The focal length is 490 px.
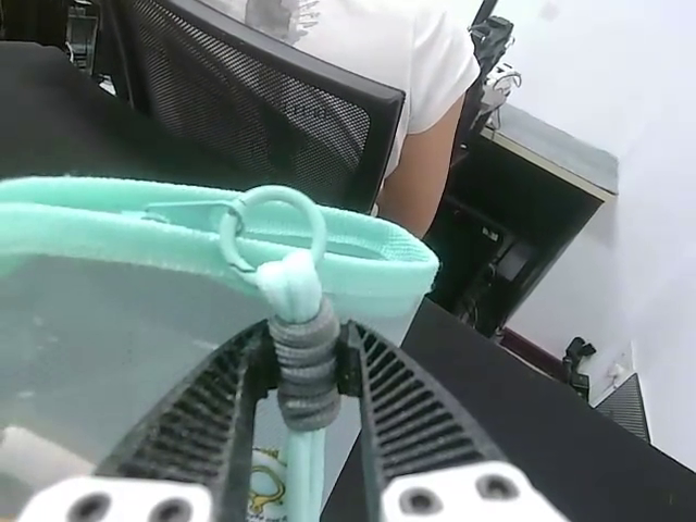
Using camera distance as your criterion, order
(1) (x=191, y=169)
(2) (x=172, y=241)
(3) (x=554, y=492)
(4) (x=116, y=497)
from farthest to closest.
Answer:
(1) (x=191, y=169), (3) (x=554, y=492), (2) (x=172, y=241), (4) (x=116, y=497)

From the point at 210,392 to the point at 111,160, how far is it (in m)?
0.50

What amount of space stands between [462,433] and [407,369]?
0.02 m

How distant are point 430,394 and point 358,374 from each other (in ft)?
0.07

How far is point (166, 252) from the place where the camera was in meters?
0.12

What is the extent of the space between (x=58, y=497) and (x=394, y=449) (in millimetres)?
52

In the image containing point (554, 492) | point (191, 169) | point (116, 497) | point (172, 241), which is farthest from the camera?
point (191, 169)

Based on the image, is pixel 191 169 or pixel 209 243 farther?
pixel 191 169

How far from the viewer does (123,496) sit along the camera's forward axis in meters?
0.07

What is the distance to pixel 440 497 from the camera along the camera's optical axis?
2.90 inches

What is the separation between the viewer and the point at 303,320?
4.62 inches

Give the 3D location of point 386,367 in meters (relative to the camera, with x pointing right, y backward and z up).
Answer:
(0.010, -0.107, -0.024)

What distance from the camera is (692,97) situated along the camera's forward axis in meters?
1.43

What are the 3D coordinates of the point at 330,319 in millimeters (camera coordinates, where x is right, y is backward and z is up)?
(-3, -121, -16)

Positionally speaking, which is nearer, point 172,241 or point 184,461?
point 184,461

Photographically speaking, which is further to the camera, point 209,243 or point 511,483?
point 209,243

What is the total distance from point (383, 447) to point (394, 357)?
0.084 feet

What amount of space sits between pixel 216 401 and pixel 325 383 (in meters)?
0.04

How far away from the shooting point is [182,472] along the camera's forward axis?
79 mm

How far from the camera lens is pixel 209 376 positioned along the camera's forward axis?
99 mm

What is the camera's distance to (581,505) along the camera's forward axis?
0.39 metres

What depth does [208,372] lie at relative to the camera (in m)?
0.10

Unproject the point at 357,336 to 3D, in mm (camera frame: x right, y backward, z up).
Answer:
(4, -121, -20)
